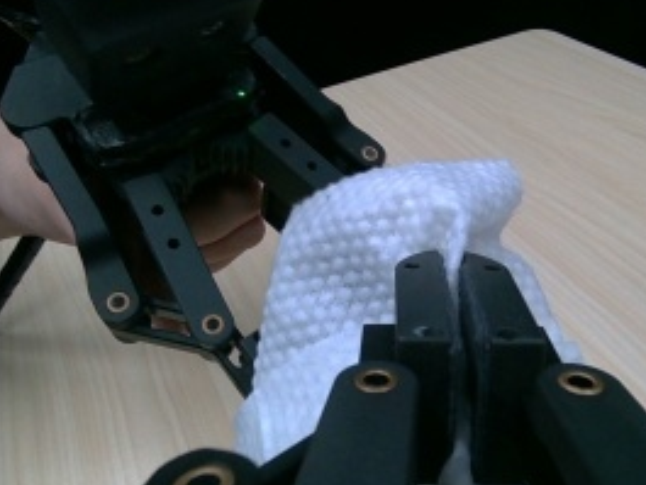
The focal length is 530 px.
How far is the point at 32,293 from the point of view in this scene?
1.199 feet

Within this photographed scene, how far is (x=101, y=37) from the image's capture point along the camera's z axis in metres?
0.114

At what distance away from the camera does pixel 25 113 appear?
144mm

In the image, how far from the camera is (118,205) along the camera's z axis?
153 mm

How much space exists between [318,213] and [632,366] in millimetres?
230

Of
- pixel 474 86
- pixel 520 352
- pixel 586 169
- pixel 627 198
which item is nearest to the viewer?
pixel 520 352

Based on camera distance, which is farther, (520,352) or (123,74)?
(123,74)

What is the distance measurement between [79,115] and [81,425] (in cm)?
19.5

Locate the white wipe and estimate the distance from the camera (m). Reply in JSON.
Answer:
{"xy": [366, 266], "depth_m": 0.097}

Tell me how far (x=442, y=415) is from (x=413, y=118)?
1.439 feet

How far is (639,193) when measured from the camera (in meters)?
0.357

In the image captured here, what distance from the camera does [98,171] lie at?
5.94 inches

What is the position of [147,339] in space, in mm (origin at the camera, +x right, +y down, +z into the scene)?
(-44, 25, 140)

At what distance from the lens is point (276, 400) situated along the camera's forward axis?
3.78 inches

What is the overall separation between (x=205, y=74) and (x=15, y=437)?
0.754ft

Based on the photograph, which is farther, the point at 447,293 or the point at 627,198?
the point at 627,198

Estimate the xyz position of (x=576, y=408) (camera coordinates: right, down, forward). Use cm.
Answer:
(3.0, 1.9, 5.8)

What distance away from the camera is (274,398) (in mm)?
96
